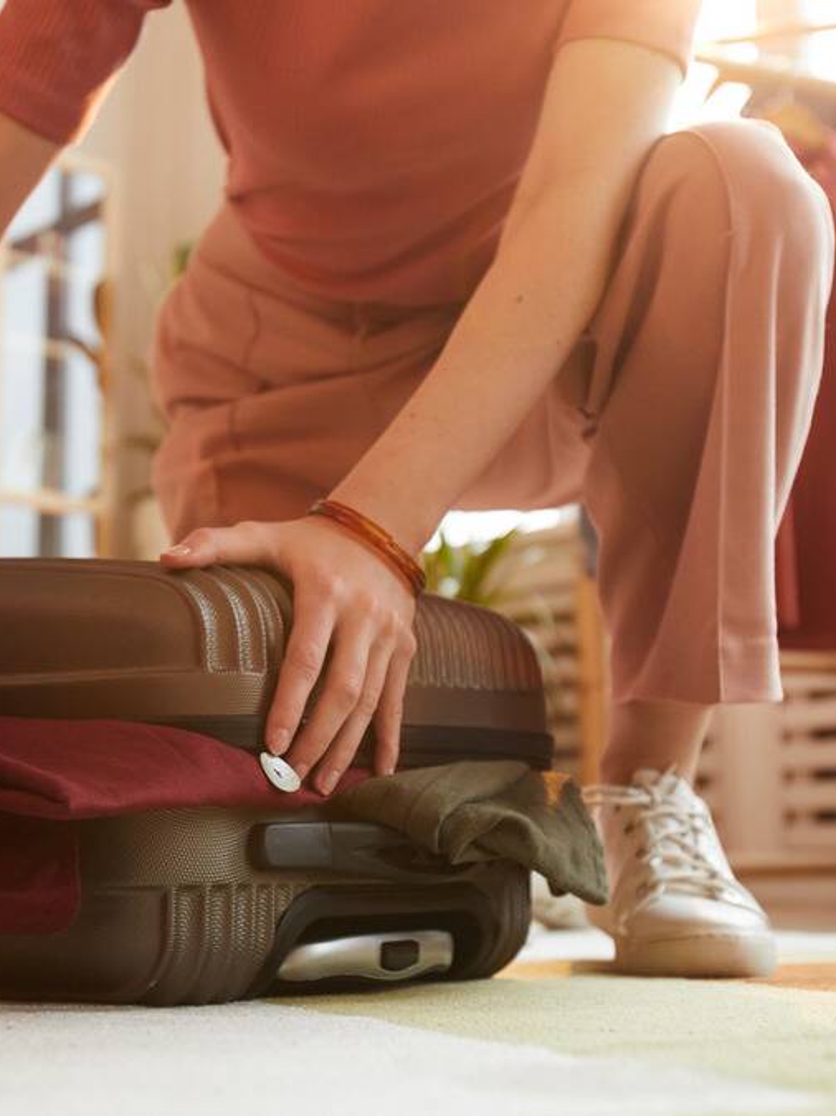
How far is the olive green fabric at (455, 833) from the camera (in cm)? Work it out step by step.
Edges: (331, 798), (607, 875)
Real span ~ 15.2 cm
Apparent span = sqrt((607 - 331)**2 + (875 - 798)**2) = 287 px
Focal length ~ 1690 px
Depth = focal length * real span / apparent span = 1690 * 15.2 / 287 = 89.5 cm
